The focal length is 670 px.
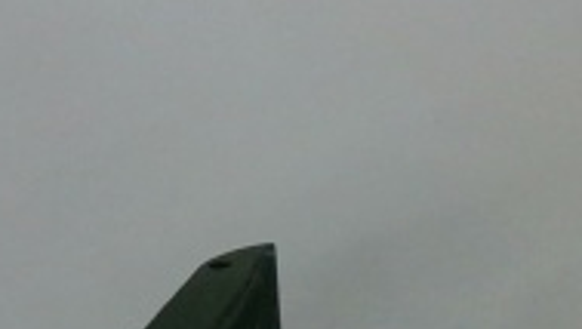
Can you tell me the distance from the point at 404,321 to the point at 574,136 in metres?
0.077

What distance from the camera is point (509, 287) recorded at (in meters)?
0.155

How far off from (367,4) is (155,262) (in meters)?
0.120

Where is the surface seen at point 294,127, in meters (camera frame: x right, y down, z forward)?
(0.002, -0.011, 0.206)

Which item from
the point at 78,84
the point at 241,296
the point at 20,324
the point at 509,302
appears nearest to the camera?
the point at 241,296

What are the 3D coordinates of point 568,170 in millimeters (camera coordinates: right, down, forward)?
(77, 1, 177)

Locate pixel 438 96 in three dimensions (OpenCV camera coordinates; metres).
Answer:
(0.046, -0.021, 0.205)

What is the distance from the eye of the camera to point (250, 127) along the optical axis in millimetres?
209

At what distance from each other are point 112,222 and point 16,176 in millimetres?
37

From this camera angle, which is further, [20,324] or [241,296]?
[20,324]

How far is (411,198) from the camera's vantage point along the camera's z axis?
18.0 centimetres

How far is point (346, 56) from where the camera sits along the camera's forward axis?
22.4 centimetres

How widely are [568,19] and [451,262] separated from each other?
0.354 feet

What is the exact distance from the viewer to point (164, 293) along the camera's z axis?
0.568 feet

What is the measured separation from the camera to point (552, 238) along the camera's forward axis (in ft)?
0.533

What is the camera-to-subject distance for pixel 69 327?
0.171 metres

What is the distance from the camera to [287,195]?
188 mm

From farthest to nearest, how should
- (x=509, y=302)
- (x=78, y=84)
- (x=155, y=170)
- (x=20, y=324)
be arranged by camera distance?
(x=78, y=84) > (x=155, y=170) > (x=20, y=324) > (x=509, y=302)

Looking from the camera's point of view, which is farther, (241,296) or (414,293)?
(414,293)

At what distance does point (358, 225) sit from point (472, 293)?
0.119 feet

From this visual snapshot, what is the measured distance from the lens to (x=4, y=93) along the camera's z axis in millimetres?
238

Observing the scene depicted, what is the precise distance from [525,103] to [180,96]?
0.107 meters

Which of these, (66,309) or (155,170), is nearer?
(66,309)
